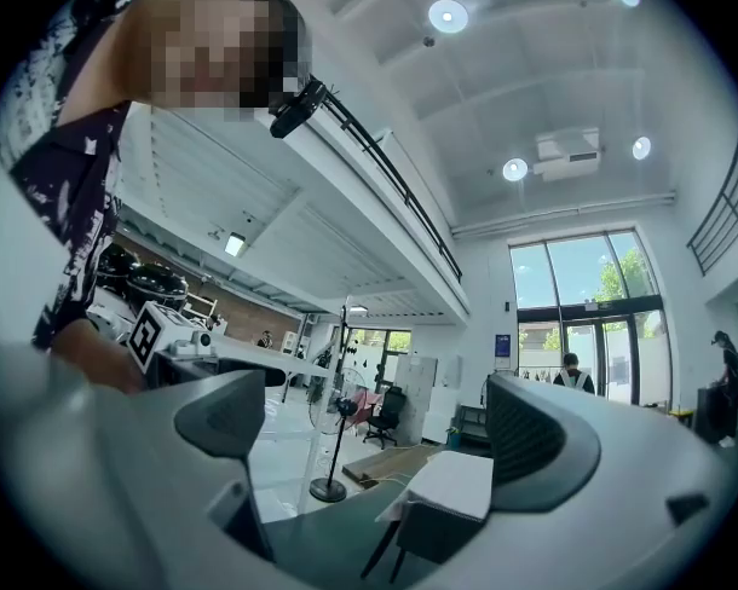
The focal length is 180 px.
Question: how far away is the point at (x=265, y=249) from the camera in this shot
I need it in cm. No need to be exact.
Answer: 282

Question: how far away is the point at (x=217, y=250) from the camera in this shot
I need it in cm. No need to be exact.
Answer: 79

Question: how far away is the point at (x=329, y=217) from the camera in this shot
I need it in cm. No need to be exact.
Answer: 197

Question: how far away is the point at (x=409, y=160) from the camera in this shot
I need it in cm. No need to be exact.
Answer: 318

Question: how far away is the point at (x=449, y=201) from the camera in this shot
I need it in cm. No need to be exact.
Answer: 394

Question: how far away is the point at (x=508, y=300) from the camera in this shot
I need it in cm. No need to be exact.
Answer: 338

